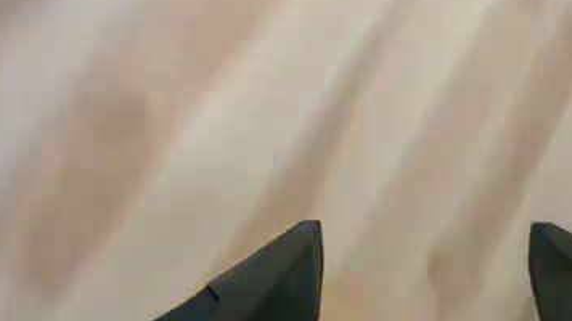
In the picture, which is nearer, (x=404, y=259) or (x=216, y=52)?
(x=216, y=52)

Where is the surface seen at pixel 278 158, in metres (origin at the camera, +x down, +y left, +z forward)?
(-0.001, 0.002, 0.233)

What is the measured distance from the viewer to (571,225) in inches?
11.41

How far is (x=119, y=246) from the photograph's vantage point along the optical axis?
0.216 m

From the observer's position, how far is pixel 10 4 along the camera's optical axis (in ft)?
0.661

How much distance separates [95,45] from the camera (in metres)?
0.210

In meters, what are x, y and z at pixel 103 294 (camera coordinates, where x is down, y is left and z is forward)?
(0.051, 0.068, 0.215)

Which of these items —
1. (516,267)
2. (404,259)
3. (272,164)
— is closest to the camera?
(272,164)

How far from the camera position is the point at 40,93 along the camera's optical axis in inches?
8.10

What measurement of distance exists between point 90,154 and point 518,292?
22.8 centimetres

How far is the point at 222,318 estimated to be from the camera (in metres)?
0.068

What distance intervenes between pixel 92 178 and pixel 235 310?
15.7 cm

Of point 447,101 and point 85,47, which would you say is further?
point 447,101

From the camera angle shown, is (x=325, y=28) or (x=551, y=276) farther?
(x=325, y=28)

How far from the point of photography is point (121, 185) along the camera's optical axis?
0.215 m

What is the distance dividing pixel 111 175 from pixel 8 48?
5.6 cm

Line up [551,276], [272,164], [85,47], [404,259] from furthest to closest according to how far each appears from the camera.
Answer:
[404,259], [272,164], [85,47], [551,276]

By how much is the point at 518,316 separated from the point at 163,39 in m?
0.235

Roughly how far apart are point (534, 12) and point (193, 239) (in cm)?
21.8

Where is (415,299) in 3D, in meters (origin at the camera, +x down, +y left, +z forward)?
(0.071, -0.066, 0.258)

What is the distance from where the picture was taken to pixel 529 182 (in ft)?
0.911

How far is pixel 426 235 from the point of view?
0.848 feet

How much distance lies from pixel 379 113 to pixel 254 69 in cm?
6.3
